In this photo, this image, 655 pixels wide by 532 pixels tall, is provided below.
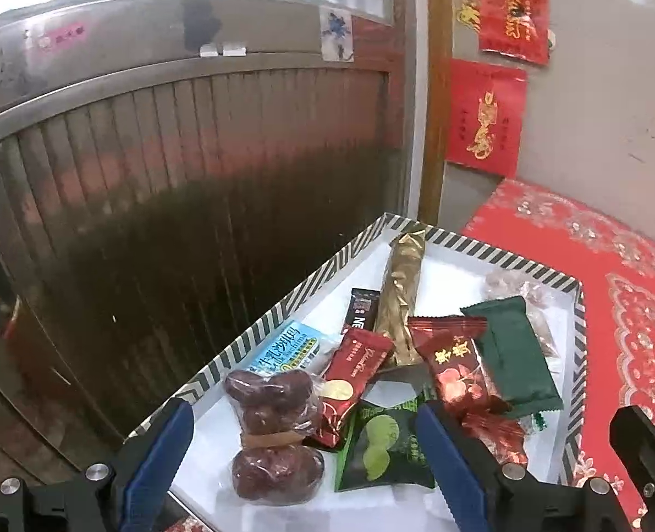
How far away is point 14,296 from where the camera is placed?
0.611 feet

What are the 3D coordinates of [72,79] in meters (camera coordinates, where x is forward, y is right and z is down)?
(0.178, -0.192, -0.157)

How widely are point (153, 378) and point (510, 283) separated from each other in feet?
1.30

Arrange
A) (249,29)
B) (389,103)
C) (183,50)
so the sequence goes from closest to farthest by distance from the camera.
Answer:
(183,50)
(249,29)
(389,103)

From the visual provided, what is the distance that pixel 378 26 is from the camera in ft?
1.55

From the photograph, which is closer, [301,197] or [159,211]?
[159,211]

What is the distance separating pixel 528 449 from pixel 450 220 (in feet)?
2.39

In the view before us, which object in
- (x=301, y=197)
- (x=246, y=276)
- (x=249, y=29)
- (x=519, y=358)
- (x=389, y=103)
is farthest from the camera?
(x=389, y=103)

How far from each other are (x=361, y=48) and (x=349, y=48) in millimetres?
33

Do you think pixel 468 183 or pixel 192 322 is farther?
pixel 468 183

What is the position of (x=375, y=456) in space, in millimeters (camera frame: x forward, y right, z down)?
(150, 26, 96)

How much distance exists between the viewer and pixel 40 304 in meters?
0.21

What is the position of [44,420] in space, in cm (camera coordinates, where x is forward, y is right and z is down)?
(22.0, -28.0, 14.4)

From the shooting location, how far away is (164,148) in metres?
0.28

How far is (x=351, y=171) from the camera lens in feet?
1.86

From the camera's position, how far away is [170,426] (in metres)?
0.08

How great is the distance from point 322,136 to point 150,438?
1.516 feet

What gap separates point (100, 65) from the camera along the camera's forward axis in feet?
0.63

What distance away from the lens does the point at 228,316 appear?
0.43 meters

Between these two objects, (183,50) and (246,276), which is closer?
(183,50)

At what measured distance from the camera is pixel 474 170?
73.5 cm

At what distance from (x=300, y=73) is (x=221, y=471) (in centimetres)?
43.5

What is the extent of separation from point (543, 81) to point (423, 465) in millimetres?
767
